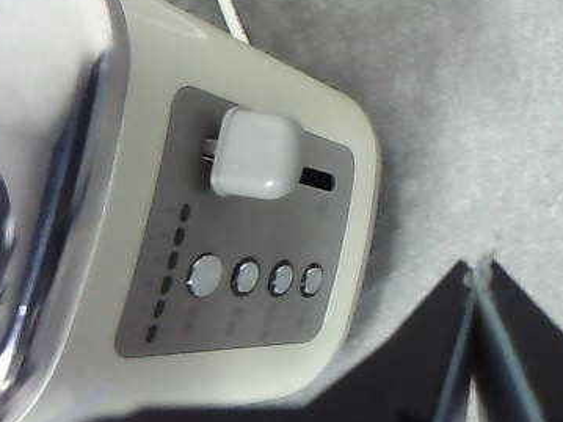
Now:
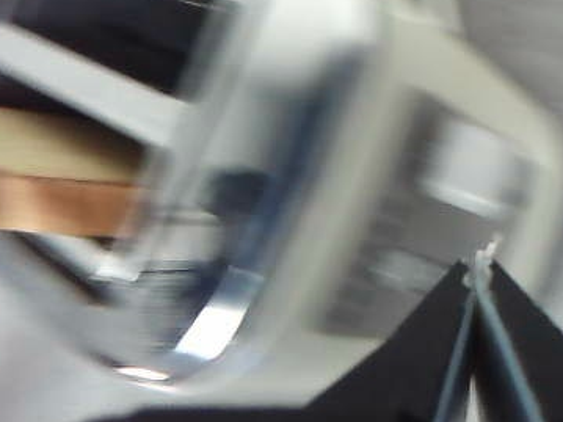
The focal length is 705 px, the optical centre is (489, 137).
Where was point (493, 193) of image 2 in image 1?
[281, 175]
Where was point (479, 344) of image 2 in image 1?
on the gripper
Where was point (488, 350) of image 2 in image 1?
on the gripper
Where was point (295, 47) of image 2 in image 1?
[26, 66]
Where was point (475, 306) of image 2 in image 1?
on the gripper
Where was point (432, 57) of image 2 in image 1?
[190, 52]
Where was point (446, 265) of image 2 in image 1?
[260, 261]
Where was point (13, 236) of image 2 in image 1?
out of view
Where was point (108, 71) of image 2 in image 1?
out of view
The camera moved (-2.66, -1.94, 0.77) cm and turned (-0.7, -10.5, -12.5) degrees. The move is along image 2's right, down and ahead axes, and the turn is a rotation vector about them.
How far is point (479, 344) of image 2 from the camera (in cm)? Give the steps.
Same point in image 1: it moves with the camera, so can't triangulate
Estimated depth ~ 11.4 cm
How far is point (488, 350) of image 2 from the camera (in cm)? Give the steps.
Same point in image 1: it moves with the camera, so can't triangulate
Estimated depth ~ 10.7 cm
